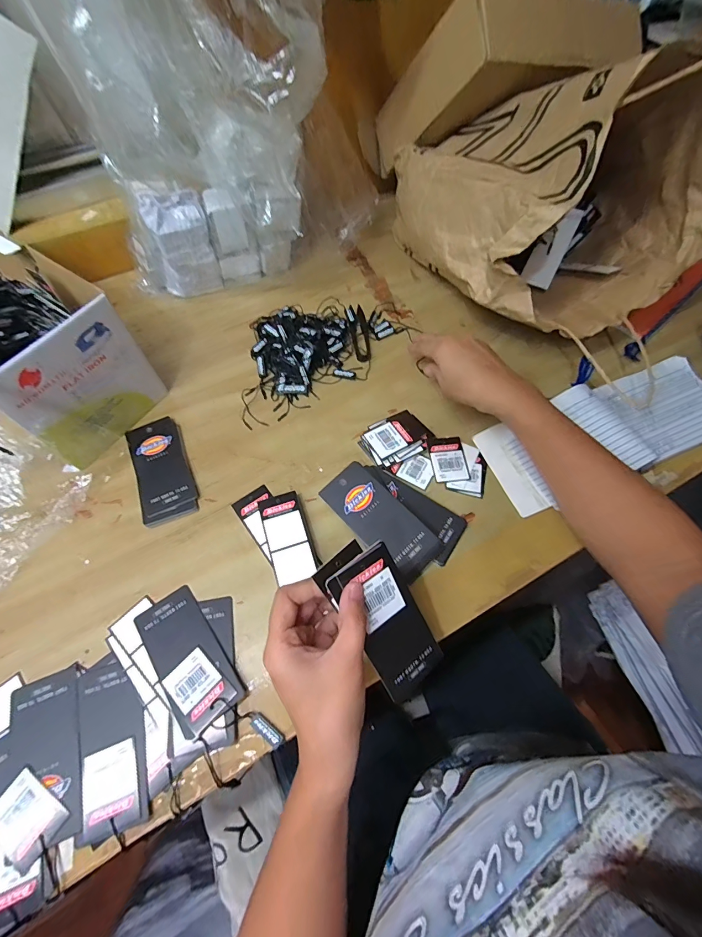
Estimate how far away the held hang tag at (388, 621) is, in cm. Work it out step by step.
Opposite edges: (332, 558), (419, 692)
Physical span ≈ 11.1 cm
Span in pixels = sqrt((419 - 332)^2 + (692 - 558)^2) = 160 px
Focal length ≈ 390 px
Depth = focal length * physical span / span in pixels = 390 * 11.1 / 160 = 27.1 cm
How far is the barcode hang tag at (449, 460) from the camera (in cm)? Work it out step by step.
Opposite edges: (443, 438), (454, 482)
Physical span ≈ 4.8 cm
Span in pixels = sqrt((454 - 443)^2 + (482 - 438)^2) = 45 px
Depth = focal length * physical span / span in pixels = 390 * 4.8 / 45 = 41.6 cm
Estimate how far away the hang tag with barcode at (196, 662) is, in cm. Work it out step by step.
Opposite edges: (155, 603), (218, 717)
Physical span ≈ 10.6 cm
Span in pixels = sqrt((218 - 155)^2 + (717 - 603)^2) = 130 px
Depth = focal length * physical span / span in pixels = 390 * 10.6 / 130 = 31.8 cm
